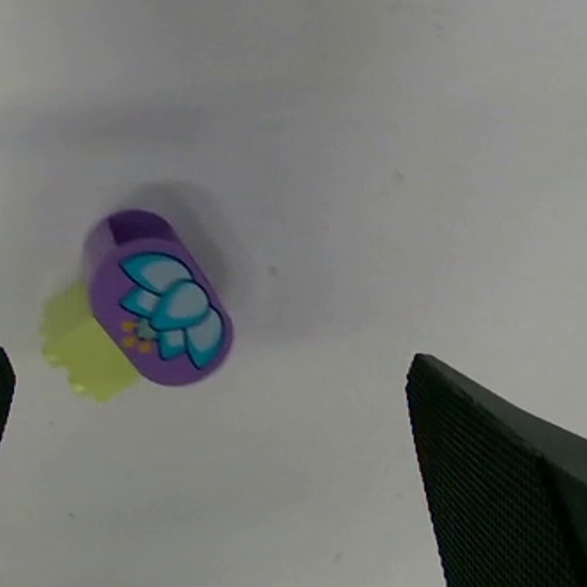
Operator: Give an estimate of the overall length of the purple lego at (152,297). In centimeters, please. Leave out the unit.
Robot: 6.8
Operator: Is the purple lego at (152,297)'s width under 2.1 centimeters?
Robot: No.
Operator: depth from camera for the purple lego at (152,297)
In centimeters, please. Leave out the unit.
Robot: 23.9
